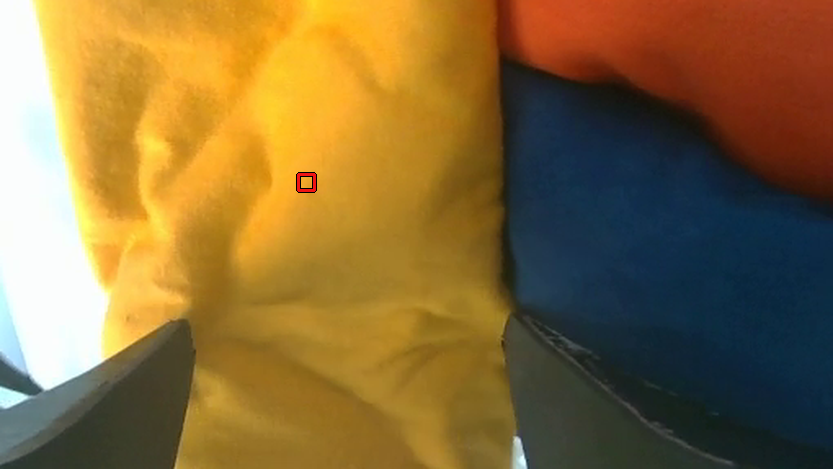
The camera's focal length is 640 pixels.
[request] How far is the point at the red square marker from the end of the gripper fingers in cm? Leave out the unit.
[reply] 3.8
